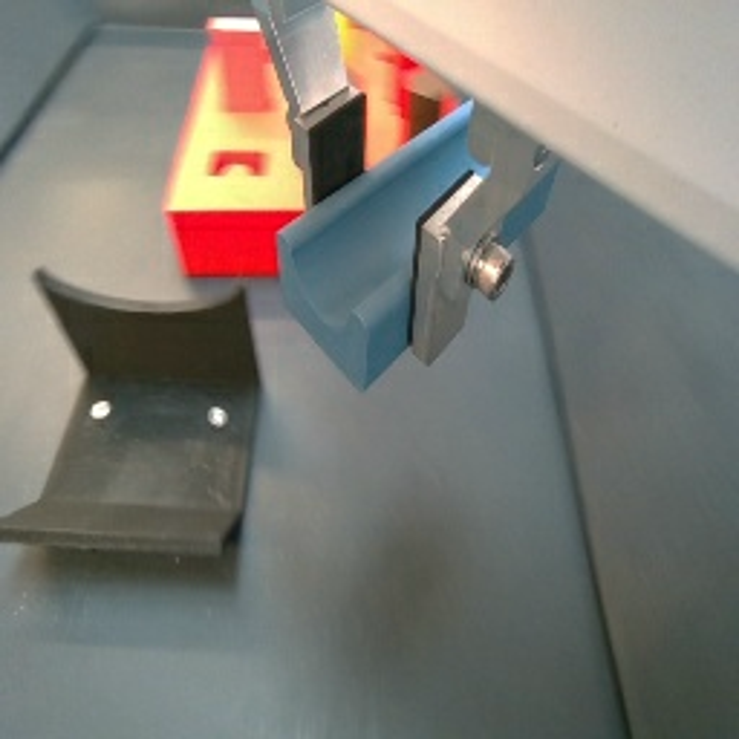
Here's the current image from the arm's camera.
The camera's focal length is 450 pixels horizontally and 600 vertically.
Estimate the camera's range to the spot at pixel 275,339. Measure in inches. Round it. 13 in
Estimate the camera's range to the spot at pixel 186,177. Measure in inches. Round it. 13 in
Estimate the camera's range to the spot at pixel 734,460. Measure in inches. Round it. 9 in
Estimate the camera's range to the spot at pixel 243,200. Measure in inches. Round it. 13 in
Estimate the camera's range to the spot at pixel 168,584. Measure in inches. Round it. 10 in
Estimate the camera's range to the spot at pixel 506,480. Measure in inches. Round it. 11 in
How far from the camera would you say the spot at pixel 148,477 is, in inches? Round it. 11 in
What's the distance between the spot at pixel 275,339 and the spot at pixel 186,177, in inches? Round it. 5 in
